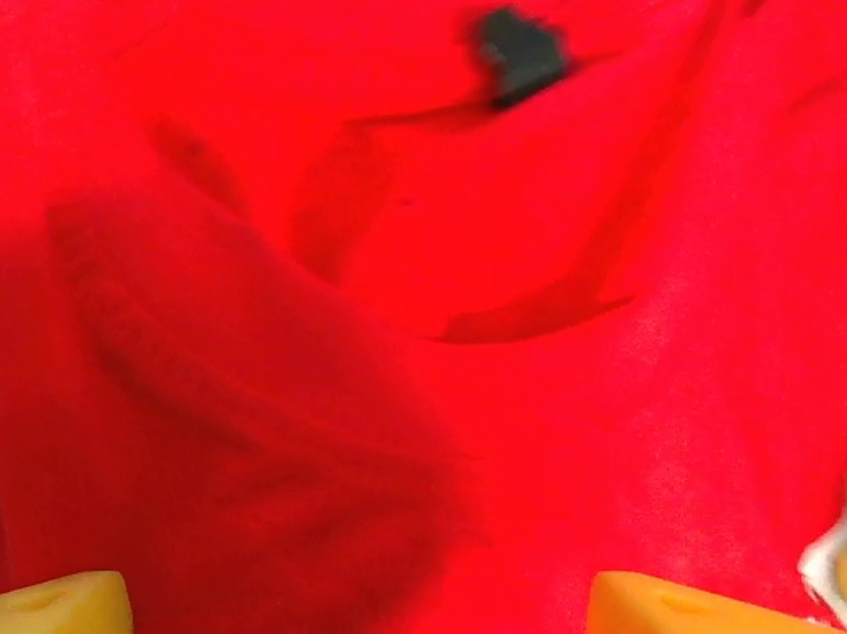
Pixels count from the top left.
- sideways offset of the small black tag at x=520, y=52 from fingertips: Right: 3.4 centimeters
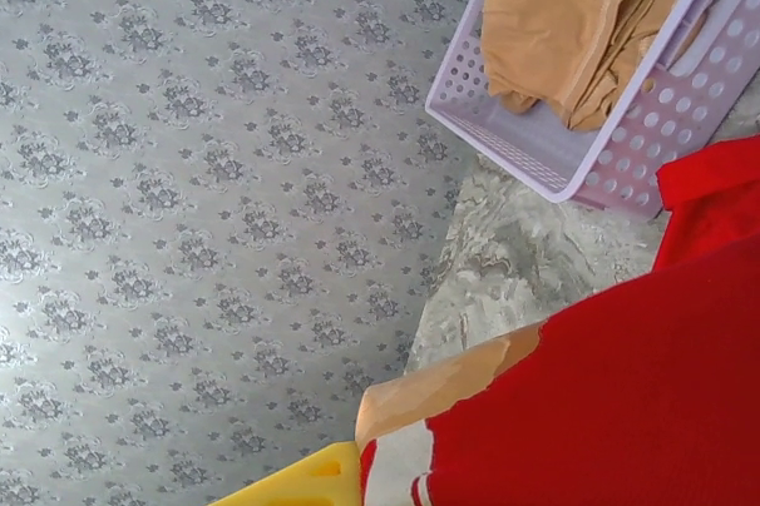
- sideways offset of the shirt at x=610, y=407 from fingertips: Right: 3.2 centimeters
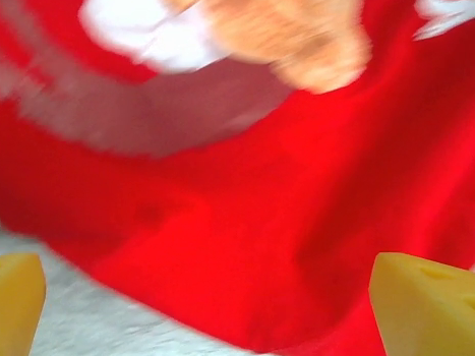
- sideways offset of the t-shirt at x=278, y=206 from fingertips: Right: 4.0 centimeters
